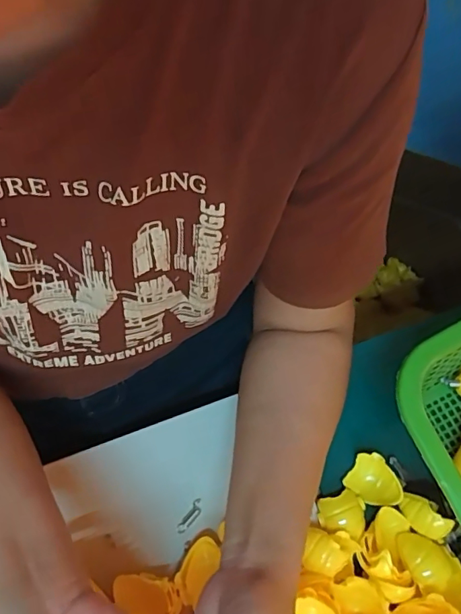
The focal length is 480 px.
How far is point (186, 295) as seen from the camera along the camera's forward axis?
0.34 m

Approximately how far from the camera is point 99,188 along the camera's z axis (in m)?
0.25

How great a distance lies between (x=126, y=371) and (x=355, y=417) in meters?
0.21

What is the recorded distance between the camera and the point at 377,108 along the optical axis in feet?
0.72

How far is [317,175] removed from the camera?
9.66 inches

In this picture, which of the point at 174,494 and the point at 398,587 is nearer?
the point at 398,587

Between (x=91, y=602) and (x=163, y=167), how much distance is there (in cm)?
23.1

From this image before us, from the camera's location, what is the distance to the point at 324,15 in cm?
19.6

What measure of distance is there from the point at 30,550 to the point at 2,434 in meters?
0.09

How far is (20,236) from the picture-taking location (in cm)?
27.1

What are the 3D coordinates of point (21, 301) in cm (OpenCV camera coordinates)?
(-12.6, -0.3, 29.1)

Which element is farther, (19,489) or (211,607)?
(19,489)

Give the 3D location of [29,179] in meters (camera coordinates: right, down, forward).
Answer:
(-0.103, -0.065, 0.249)

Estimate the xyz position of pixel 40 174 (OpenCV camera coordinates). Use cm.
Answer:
(-9.6, -6.7, 24.5)

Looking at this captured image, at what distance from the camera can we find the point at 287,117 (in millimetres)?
221

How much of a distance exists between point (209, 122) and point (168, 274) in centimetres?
11.2

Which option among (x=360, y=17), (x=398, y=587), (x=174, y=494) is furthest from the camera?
(x=174, y=494)

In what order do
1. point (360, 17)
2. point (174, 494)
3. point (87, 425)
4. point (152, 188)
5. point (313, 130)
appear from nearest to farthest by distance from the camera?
point (360, 17)
point (313, 130)
point (152, 188)
point (174, 494)
point (87, 425)

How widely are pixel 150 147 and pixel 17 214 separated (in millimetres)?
86

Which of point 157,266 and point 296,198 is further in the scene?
point 157,266

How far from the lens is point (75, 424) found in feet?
1.45

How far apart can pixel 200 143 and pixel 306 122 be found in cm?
5.1

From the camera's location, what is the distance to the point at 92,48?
197 mm
